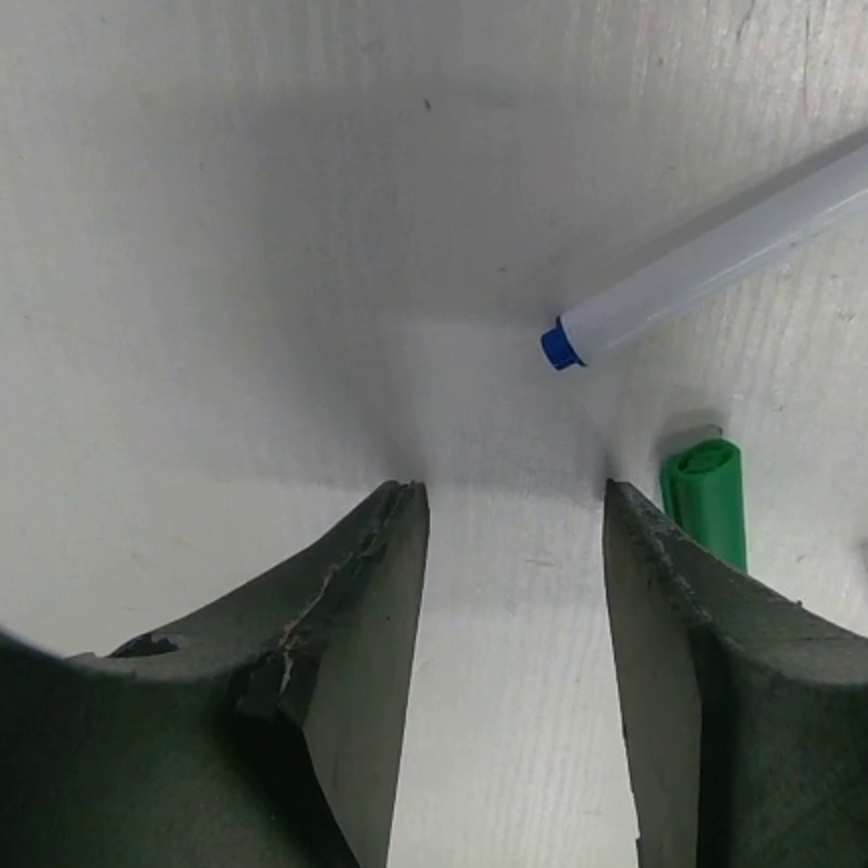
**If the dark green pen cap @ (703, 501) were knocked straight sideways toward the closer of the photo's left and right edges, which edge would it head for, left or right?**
right

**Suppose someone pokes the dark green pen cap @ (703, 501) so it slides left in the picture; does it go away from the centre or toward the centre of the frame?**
toward the centre

